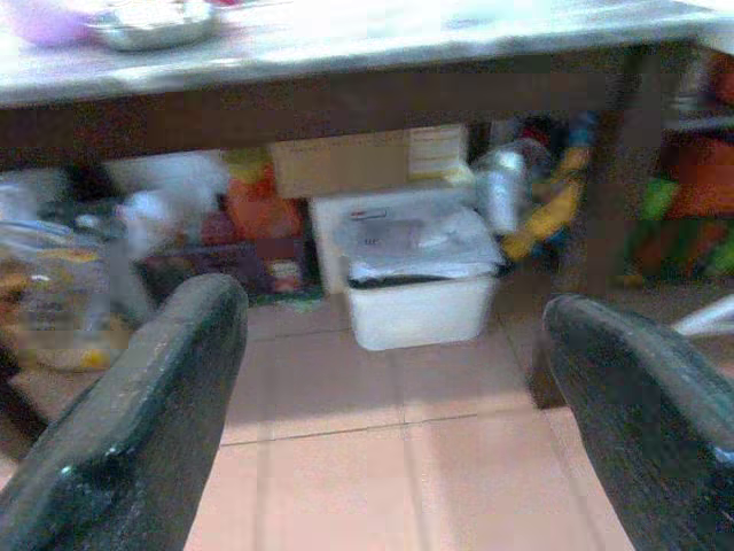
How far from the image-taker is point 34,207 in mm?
1004

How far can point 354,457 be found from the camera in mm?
887

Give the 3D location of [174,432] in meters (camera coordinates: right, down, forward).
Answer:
(-0.028, 0.022, 0.065)

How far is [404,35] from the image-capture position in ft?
1.51

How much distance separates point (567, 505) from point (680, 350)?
86.8 cm

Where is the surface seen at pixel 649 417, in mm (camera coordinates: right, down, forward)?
(41, 21, 69)

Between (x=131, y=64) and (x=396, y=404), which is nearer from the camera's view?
(x=131, y=64)

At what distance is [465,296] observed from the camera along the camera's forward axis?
96.3 centimetres

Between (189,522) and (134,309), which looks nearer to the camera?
(189,522)

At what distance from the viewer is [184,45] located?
1.651ft

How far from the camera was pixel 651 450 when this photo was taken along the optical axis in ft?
0.22

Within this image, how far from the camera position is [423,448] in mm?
889

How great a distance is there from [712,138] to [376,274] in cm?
72.0

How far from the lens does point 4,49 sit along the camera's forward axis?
53.6cm

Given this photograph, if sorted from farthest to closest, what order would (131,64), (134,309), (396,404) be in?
(134,309), (396,404), (131,64)

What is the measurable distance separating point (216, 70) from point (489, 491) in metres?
0.78

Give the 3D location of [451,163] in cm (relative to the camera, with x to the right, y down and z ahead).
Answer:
(18.2, -25.6, 109.1)

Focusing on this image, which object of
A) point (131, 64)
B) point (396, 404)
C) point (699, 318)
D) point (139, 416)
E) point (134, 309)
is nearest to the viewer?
point (139, 416)

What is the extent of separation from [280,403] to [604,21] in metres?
0.86

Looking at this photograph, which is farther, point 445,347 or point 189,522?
point 445,347

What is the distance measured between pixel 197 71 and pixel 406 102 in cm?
21.3

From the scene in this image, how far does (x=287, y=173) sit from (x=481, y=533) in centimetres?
78.2

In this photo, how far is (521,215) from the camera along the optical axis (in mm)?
1014
